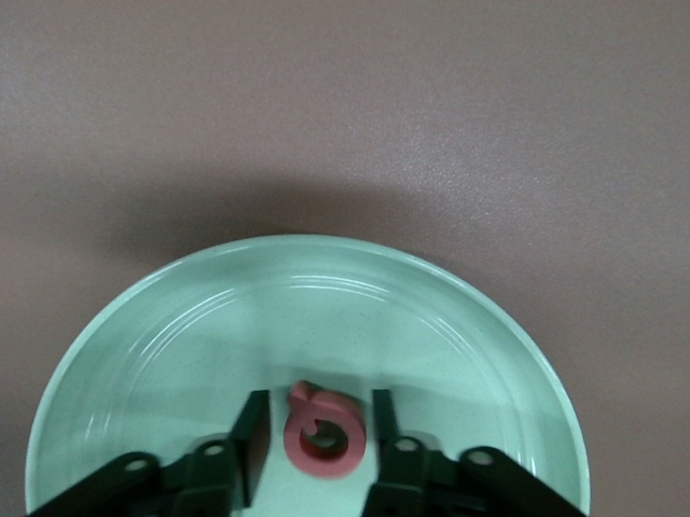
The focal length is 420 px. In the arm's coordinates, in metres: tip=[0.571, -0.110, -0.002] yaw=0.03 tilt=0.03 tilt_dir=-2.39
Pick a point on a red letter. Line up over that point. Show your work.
Red letter: pixel (295, 439)
Spot straight below the gripper: (320, 411)
Gap right in the image ≈ -0.007 m
Gap up in the image ≈ -0.001 m
Image right, in the arm's axes = (cos(yaw), sin(yaw)) = (cos(0.03), sin(0.03)) = (1.000, 0.030)
Image up, in the arm's axes = (-sin(yaw), cos(yaw)) = (-0.030, 1.000)
Move = gap right × image right + gap up × image up = -0.007 × (1.000, 0.030) + (-0.001) × (-0.030, 1.000) = (-0.007, -0.001) m
Goal = tip + move = (0.571, -0.110) + (-0.007, -0.001) = (0.564, -0.111) m
Distance to move = √((-0.007)² + (-0.001)²) = 0.007 m
Lined up to begin with (within 0.02 m)? 0.007 < 0.02, so yes
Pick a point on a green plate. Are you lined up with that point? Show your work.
Green plate: pixel (325, 291)
Spot straight below the gripper: (320, 411)
Gap right in the image ≈ 0.002 m
Gap up in the image ≈ 0.049 m
Image right, in the arm's axes = (cos(yaw), sin(yaw)) = (cos(0.03), sin(0.03)) = (1.000, 0.030)
Image up, in the arm's axes = (-sin(yaw), cos(yaw)) = (-0.030, 1.000)
Move = gap right × image right + gap up × image up = 0.002 × (1.000, 0.030) + 0.049 × (-0.030, 1.000) = (0.001, 0.049) m
Goal = tip + move = (0.571, -0.110) + (0.001, 0.049) = (0.572, -0.061) m
Distance to move = √(0.001² + 0.049²) = 0.049 m
Lined up (within 0.02 m)? 0.049 ≥ 0.02, so no
